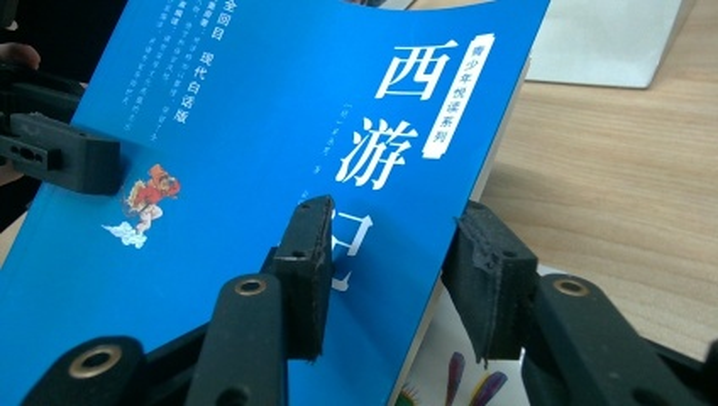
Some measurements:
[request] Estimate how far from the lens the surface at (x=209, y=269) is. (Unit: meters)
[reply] 0.144 m.
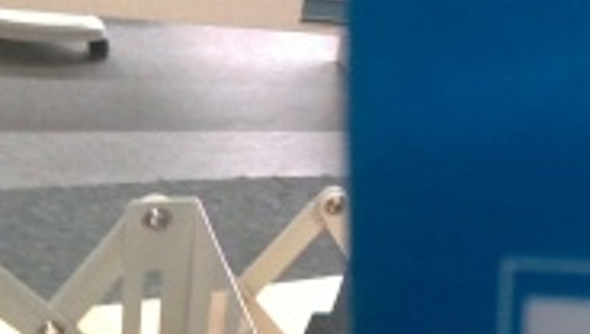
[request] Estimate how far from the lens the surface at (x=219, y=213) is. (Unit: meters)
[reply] 1.557 m.
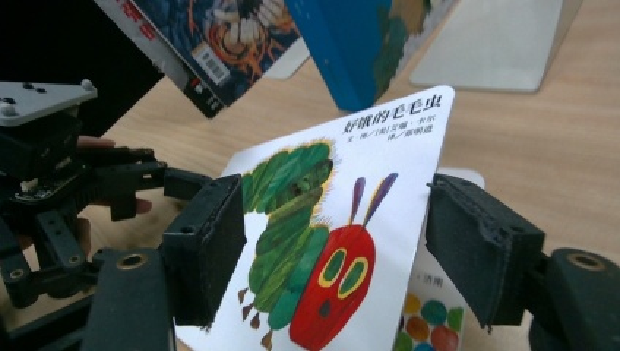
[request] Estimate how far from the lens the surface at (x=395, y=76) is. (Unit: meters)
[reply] 0.248 m.
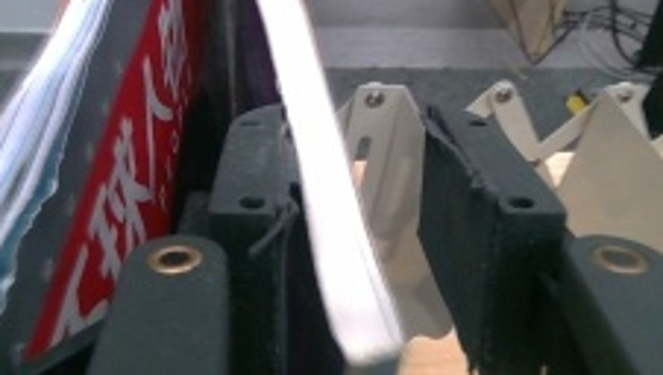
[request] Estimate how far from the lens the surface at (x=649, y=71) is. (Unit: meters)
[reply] 1.697 m.
